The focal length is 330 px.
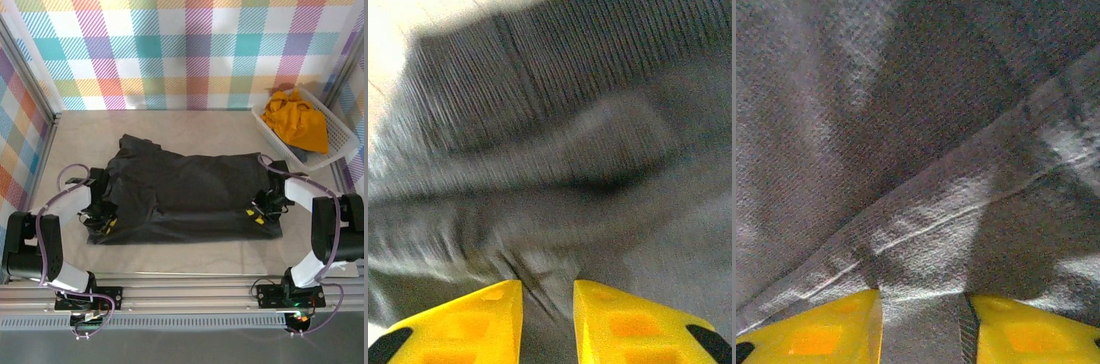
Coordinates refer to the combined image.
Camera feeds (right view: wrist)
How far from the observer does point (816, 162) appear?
0.082 metres

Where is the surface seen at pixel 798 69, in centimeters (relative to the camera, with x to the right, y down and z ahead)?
(-2.5, -2.3, 6.9)

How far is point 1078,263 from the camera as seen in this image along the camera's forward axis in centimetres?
7.8

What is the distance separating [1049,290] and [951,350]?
49 mm

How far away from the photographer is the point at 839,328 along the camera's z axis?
0.227 feet

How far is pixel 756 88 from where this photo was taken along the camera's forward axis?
0.074 metres

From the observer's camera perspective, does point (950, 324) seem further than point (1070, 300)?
Yes

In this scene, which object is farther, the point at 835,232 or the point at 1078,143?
the point at 835,232

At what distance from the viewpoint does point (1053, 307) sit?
8.9 centimetres

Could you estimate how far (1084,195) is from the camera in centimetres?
6.7

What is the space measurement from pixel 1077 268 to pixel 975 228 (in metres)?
0.026

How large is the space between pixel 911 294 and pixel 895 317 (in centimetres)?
1.7

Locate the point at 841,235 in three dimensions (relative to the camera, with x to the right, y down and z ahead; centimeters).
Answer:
(-2.2, 1.6, 9.6)

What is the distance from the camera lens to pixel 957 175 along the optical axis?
7.3 cm

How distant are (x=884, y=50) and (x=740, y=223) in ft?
0.253

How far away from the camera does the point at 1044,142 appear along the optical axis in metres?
0.063

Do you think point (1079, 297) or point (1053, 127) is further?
point (1079, 297)
